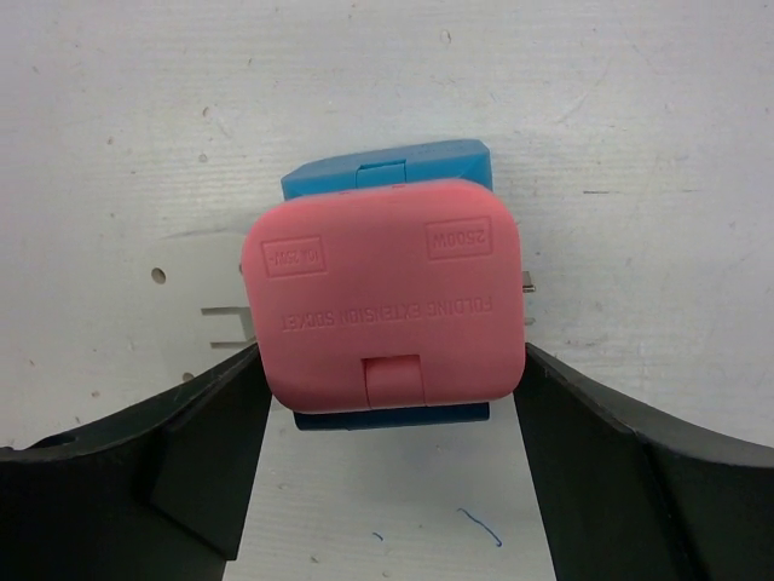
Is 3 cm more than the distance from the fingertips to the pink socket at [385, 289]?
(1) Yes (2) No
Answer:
2
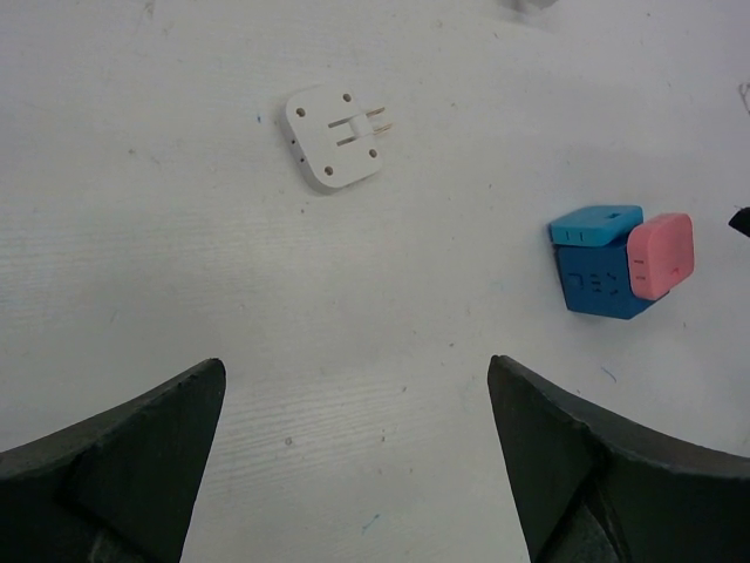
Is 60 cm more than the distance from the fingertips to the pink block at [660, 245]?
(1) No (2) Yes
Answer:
2
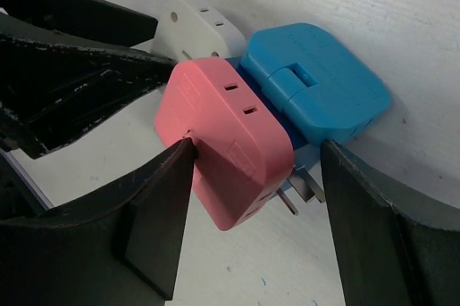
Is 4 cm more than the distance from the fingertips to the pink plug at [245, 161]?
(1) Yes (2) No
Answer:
1
